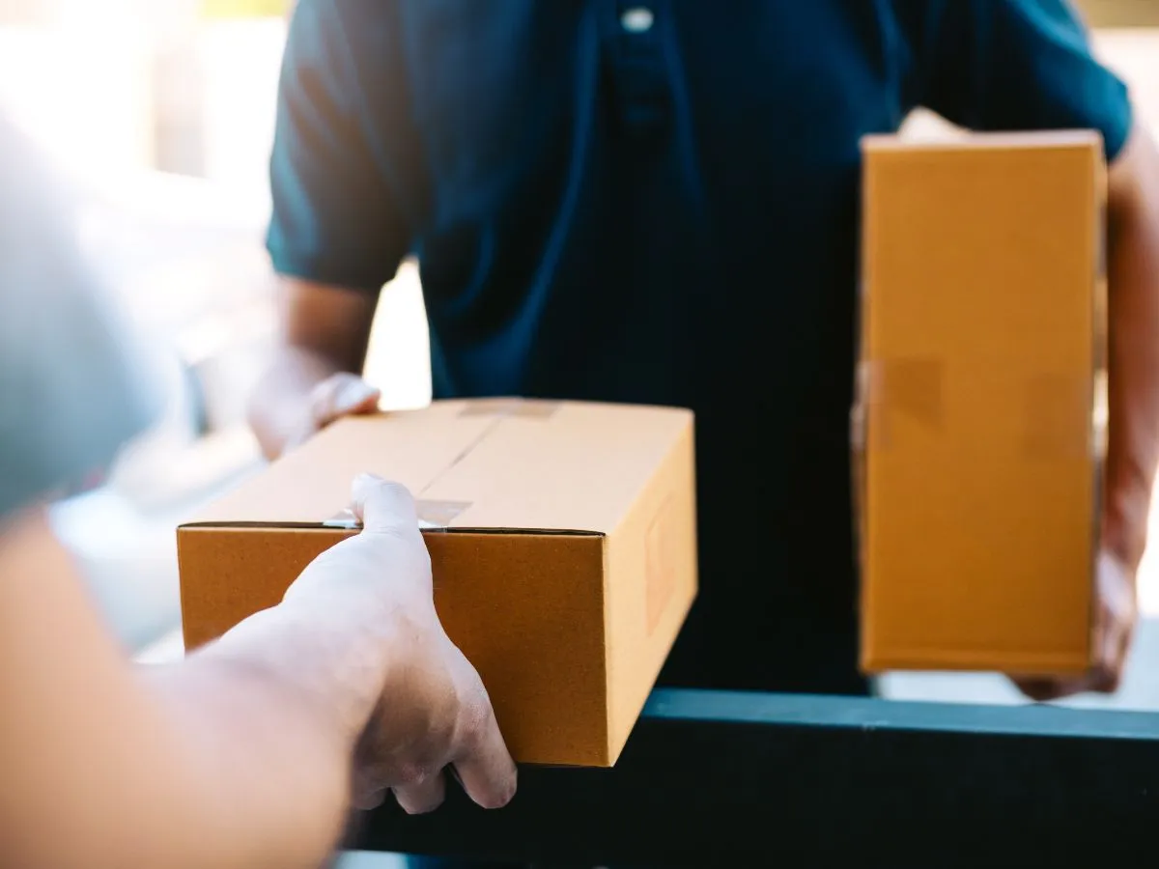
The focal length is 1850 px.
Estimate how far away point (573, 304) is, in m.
1.31
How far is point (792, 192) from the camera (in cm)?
127.9
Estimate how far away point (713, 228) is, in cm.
129.1
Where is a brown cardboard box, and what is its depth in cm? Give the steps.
Pixel: (979, 401)
Edge pixels: (979, 670), (989, 137)
Size in pixels = √((989 − 979)² + (670 − 137)²) = 533 px
True size ≈ 33.0 cm
Depth = focal length × true size ÷ size in pixels = 1850 × 33.0 ÷ 533 = 114.5 cm
